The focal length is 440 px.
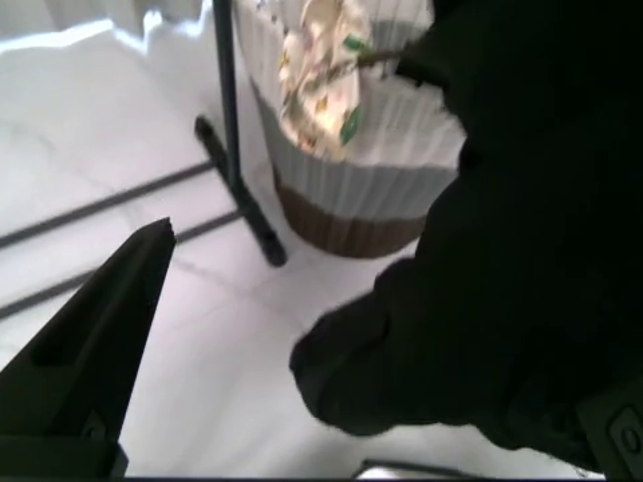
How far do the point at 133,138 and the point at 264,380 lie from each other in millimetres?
626

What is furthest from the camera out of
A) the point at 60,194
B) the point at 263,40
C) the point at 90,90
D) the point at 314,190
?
the point at 90,90

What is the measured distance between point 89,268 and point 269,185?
0.404 meters

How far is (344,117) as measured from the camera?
20.04 inches

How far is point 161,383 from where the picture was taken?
0.738 metres

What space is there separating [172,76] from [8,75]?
0.383m

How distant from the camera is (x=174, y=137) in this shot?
3.306ft

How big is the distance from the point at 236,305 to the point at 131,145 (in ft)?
1.512

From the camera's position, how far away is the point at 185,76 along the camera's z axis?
3.631ft

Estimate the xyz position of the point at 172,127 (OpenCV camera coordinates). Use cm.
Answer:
(-35.3, -26.8, 102.0)

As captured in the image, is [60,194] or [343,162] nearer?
[343,162]

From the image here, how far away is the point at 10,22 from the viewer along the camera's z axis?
1014mm

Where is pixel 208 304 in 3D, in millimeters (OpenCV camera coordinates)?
(-215, 121, 821)

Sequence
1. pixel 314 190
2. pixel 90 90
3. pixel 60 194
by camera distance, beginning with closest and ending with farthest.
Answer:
pixel 314 190
pixel 60 194
pixel 90 90

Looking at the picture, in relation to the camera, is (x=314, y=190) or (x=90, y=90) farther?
(x=90, y=90)

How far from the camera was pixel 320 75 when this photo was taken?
47.4 centimetres

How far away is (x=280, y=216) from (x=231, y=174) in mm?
136

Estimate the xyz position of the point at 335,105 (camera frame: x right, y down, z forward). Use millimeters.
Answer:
(16, -155, 501)

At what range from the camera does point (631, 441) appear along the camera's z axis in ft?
0.435

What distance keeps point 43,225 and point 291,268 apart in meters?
0.500

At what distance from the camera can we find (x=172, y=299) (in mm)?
813

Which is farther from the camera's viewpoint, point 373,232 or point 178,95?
point 178,95

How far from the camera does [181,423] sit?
0.711m
